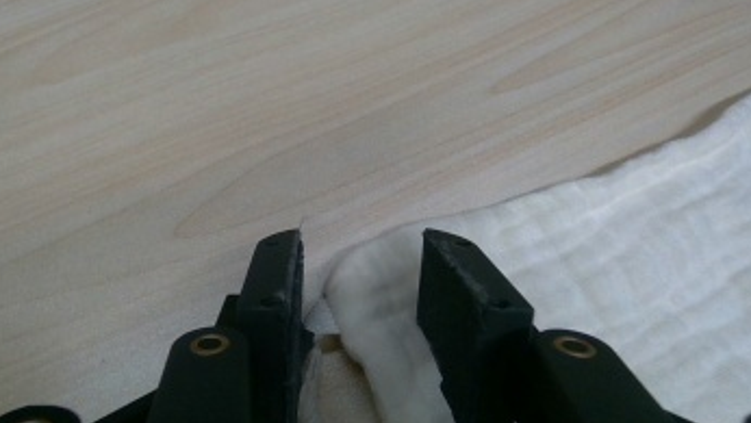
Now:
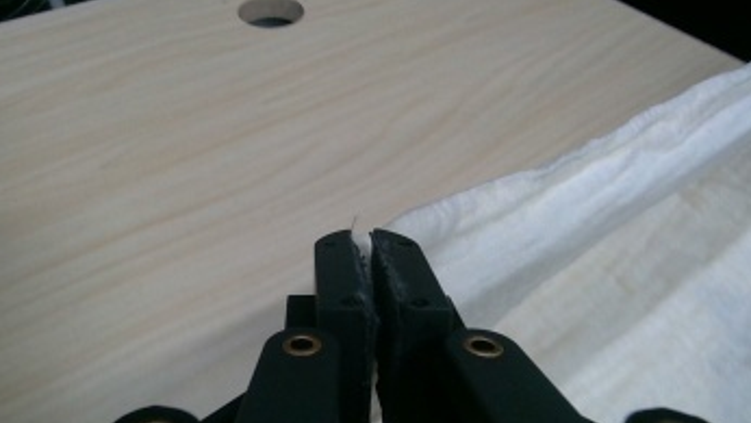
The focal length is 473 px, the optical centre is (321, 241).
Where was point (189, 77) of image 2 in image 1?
[335, 17]
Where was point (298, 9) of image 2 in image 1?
out of view
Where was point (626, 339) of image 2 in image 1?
out of view
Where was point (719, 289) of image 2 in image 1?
out of view
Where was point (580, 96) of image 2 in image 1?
out of view
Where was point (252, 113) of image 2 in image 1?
[469, 116]
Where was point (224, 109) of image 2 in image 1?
[411, 101]
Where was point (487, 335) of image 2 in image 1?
on the gripper
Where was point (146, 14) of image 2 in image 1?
out of view
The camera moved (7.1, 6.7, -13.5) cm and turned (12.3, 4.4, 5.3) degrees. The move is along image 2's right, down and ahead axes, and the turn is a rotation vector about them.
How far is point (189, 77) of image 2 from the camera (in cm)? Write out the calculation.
Same point in image 1: (335, 17)
Lens distortion: small
Corrected for the turn = (335, 17) rotated by (-12.3, -4.4, -5.3) degrees = (284, 132)
Shift in x = 284 - 189 = 95 px
Pixels from centre = 284 - 321 = -37 px
Depth = (focal length * move right - pixels from centre * move ahead) / shift = (473 * 7.1 - (-37) * (-13.5)) / 95 = (3358.3 - 499.5) / 95 = 2858.8 / 95 = 30.1 cm
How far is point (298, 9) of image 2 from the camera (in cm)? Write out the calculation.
Same point in image 1: out of view, so can't triangulate
Estimated depth ~ 36.1 cm
